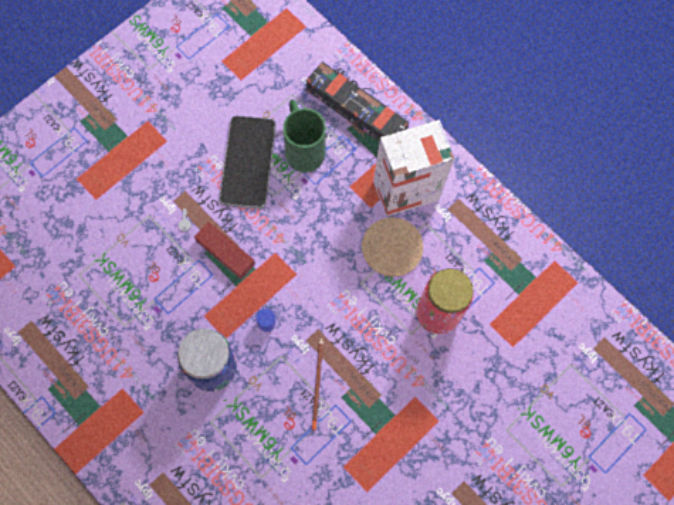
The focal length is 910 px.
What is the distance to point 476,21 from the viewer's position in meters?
2.54

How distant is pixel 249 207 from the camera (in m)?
1.48

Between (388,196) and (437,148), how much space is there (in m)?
0.13

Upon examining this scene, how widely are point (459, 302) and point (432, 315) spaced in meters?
0.06

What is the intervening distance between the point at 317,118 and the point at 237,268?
0.27m

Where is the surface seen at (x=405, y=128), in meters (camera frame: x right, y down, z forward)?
(0.112, -0.204, 1.497)

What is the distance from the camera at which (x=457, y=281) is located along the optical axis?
1.30m

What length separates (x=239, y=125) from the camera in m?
1.52

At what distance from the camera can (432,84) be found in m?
2.49

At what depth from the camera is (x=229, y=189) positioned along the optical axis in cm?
148.6

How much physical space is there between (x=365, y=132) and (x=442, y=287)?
352 millimetres

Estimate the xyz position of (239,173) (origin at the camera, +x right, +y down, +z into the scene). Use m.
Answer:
(-0.161, -0.130, 1.494)

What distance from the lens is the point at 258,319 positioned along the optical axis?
139.4 centimetres

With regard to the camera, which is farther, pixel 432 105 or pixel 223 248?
pixel 432 105

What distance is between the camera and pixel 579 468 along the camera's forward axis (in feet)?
4.51

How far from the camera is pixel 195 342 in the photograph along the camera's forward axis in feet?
4.26

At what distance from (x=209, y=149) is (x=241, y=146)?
5.6cm

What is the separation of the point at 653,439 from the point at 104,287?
881 mm

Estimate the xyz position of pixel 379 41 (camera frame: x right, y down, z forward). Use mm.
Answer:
(118, -584, 2521)
